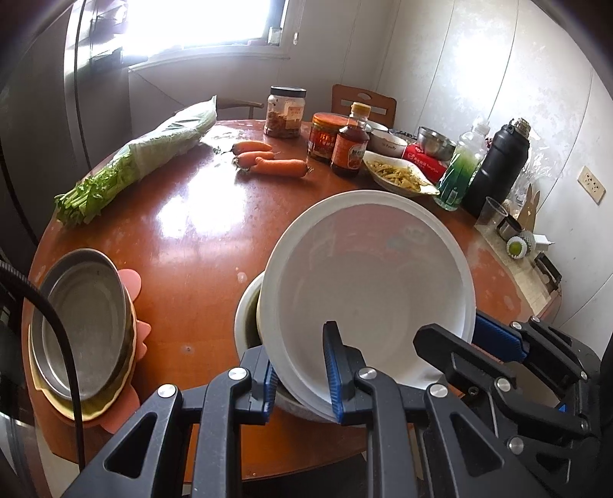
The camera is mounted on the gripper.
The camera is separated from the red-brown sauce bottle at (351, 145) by 392 mm.
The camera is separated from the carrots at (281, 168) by 384 mm.
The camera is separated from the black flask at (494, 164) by 375 mm.
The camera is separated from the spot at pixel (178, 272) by 237 mm.
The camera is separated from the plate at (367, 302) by 137 mm.
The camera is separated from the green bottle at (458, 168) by 384 mm.
